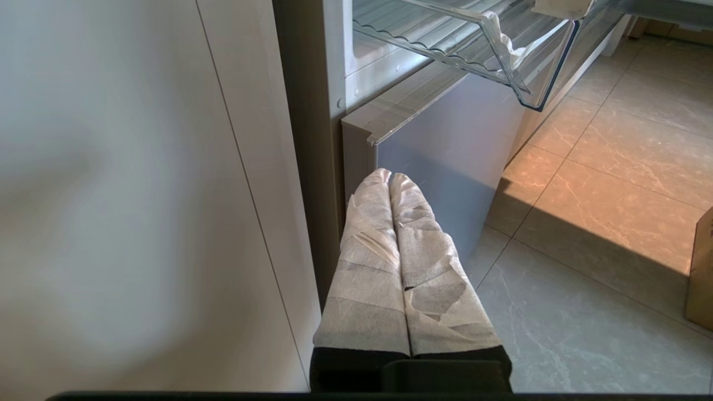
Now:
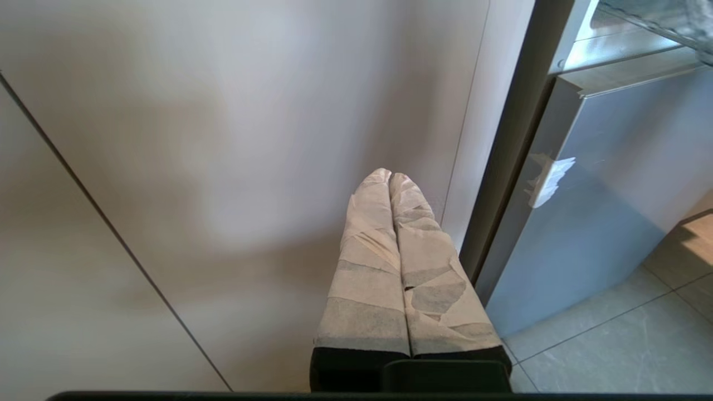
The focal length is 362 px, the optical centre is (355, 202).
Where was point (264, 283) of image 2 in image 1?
out of view
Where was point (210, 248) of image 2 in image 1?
out of view
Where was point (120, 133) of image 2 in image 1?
out of view
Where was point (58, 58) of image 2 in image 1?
out of view
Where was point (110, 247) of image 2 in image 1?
out of view
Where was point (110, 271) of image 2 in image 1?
out of view
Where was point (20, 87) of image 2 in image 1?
out of view
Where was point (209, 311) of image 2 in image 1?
out of view
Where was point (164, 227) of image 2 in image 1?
out of view
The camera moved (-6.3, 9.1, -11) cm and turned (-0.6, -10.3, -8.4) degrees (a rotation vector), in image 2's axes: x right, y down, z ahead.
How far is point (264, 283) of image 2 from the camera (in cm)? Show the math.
In image 1: out of view, so can't triangulate
Depth by eye ≈ 60.5 cm
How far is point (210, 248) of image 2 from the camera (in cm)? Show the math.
In image 1: out of view, so can't triangulate
Depth by eye ≈ 50.7 cm
